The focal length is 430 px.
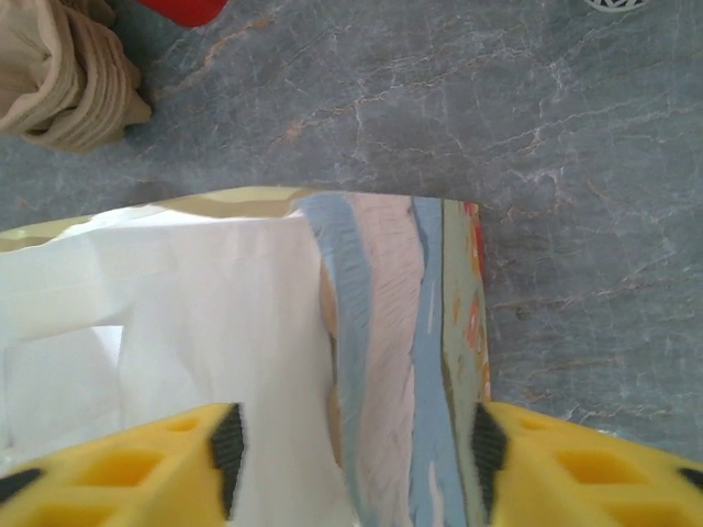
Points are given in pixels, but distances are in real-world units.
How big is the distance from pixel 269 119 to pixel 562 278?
0.273 metres

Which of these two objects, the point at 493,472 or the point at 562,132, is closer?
the point at 493,472

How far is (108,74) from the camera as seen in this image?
352 millimetres

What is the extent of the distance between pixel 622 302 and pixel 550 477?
0.278 metres

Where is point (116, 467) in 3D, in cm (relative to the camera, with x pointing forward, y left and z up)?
(7.2, 4.1, -3.5)

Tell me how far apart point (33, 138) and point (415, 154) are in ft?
1.065

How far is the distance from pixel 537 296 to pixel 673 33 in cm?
18.8

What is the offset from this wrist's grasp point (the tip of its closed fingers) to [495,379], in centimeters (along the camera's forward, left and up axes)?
(23.7, -10.8, -5.7)

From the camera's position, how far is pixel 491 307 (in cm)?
32.6

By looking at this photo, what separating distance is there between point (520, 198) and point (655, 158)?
86 millimetres

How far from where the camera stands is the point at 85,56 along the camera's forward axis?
0.338 metres

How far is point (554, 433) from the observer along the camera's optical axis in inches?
2.95

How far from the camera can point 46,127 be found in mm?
356

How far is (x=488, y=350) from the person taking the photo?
330mm

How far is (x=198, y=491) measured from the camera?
0.244 ft

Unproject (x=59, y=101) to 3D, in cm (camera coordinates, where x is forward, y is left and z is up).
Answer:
(32.5, 22.6, 12.1)

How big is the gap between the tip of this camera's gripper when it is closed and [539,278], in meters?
0.257

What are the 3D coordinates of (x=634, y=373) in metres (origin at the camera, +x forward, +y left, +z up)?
(0.296, -0.194, -0.079)

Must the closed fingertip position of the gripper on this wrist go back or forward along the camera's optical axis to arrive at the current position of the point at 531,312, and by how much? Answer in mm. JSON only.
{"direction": "forward", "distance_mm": 223}

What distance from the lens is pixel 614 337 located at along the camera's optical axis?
29.8 cm

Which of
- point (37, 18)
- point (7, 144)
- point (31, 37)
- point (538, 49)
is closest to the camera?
point (538, 49)

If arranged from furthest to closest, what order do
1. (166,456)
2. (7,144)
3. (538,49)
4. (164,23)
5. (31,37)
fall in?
(7,144) > (164,23) > (31,37) > (538,49) > (166,456)

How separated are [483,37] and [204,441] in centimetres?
32.4

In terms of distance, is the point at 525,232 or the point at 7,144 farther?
the point at 7,144

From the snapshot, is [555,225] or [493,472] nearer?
[493,472]

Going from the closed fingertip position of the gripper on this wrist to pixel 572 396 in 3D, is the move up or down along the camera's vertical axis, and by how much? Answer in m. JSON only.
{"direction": "down", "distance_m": 0.065}

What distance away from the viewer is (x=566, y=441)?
0.072m
